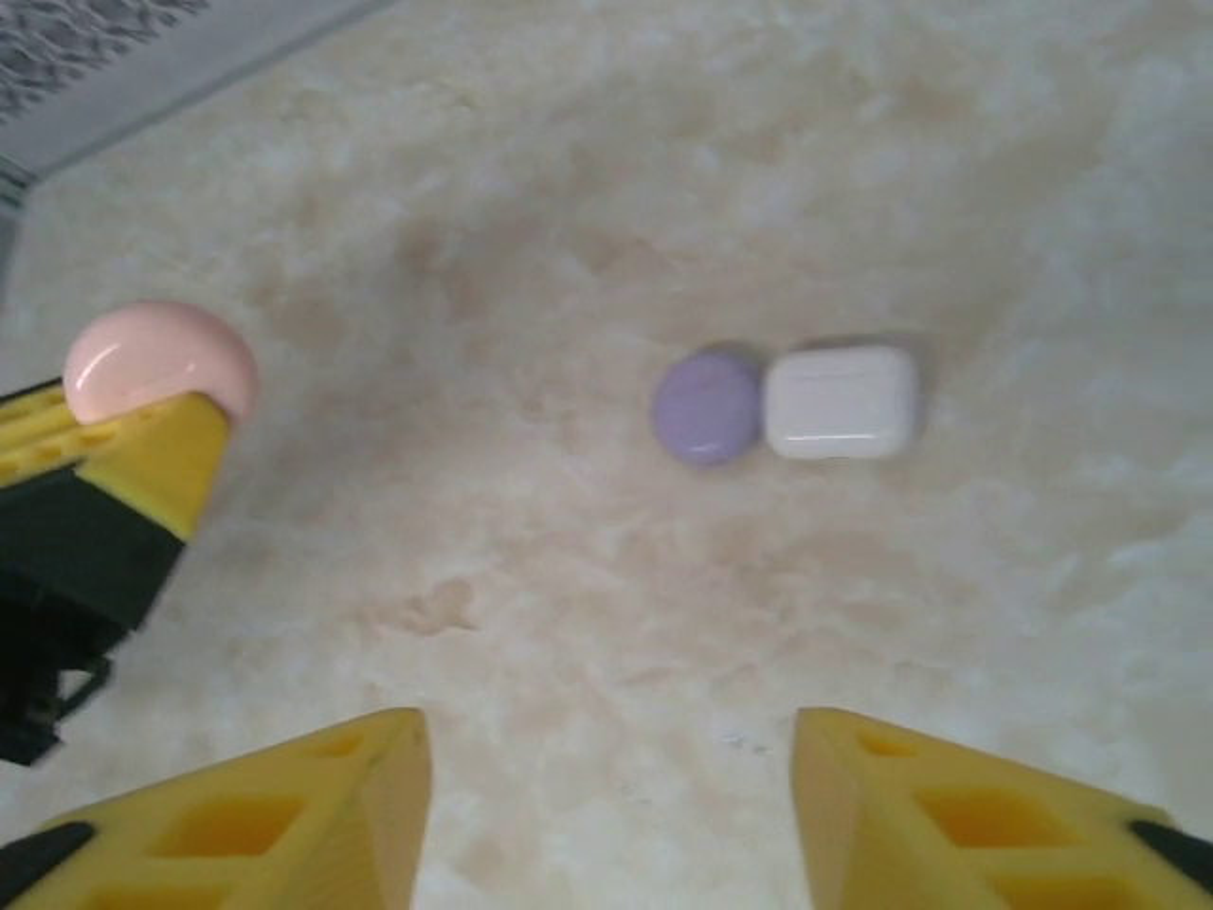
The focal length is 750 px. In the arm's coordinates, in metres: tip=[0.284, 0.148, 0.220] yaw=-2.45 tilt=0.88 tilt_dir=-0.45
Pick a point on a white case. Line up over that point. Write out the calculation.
White case: at (840, 400)
Spot straight below the gripper: (866, 722)
Offset right in the picture ≈ 0.007 m, after correcting for the viewing angle (in raw pixels, the point is left of the landing spot)
Offset up in the picture ≈ 0.118 m
Picture right, in the arm's axes = (cos(yaw), sin(yaw)) = (cos(-2.45), sin(-2.45)) = (-0.770, -0.638)
Picture up, in the arm's axes = (-sin(yaw), cos(yaw)) = (0.638, -0.770)
Move = offset right × picture right + offset up × picture up = 0.007 × (-0.770, -0.638) + 0.118 × (0.638, -0.770) = (0.070, -0.095) m
New position = tip + move = (0.284, 0.148) + (0.070, -0.095) = (0.354, 0.053) m
Length of the move = √(0.070² + (-0.095)²) = 0.118 m
Lined up before the move (within 0.02 m)? 0.118 ≥ 0.02, so no
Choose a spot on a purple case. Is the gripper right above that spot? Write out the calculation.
Purple case: at (707, 404)
Spot straight below the gripper: (866, 722)
Offset right in the picture ≈ -0.047 m
Offset up in the picture ≈ 0.126 m
Picture right, in the arm's axes = (cos(yaw), sin(yaw)) = (cos(-2.45), sin(-2.45)) = (-0.770, -0.638)
Picture up, in the arm's axes = (-sin(yaw), cos(yaw)) = (0.638, -0.770)
Move = offset right × picture right + offset up × picture up = -0.047 × (-0.770, -0.638) + 0.126 × (0.638, -0.770) = (0.117, -0.067) m
New position = tip + move = (0.284, 0.148) + (0.117, -0.067) = (0.401, 0.081) m
Length of the move = √(0.117² + (-0.067)²) = 0.135 m
Lined up (within 0.02 m)? 0.135 ≥ 0.02, so no
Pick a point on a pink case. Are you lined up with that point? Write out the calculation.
Pink case: at (156, 361)
Spot straight below the gripper: (866, 722)
Offset right in the picture ≈ -0.151 m
Offset up in the picture ≈ 0.097 m
Picture right, in the arm's axes = (cos(yaw), sin(yaw)) = (cos(-2.45), sin(-2.45)) = (-0.770, -0.638)
Picture up, in the arm's axes = (-sin(yaw), cos(yaw)) = (0.638, -0.770)
Move = offset right × picture right + offset up × picture up = -0.151 × (-0.770, -0.638) + 0.097 × (0.638, -0.770) = (0.178, 0.022) m
New position = tip + move = (0.284, 0.148) + (0.178, 0.022) = (0.462, 0.170) m
Length of the move = √(0.178² + 0.022²) = 0.179 m
Lined up (within 0.02 m)? 0.179 ≥ 0.02, so no
